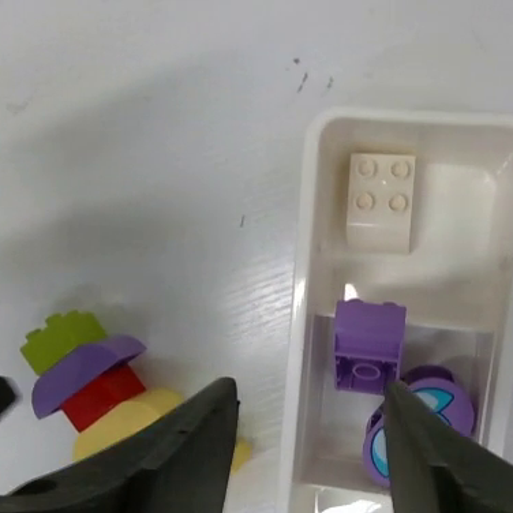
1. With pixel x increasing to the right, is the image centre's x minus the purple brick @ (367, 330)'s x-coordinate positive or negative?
Negative.
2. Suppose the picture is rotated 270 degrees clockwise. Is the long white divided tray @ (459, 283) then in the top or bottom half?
Top.
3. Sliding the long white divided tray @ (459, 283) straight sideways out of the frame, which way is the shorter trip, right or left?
Right.
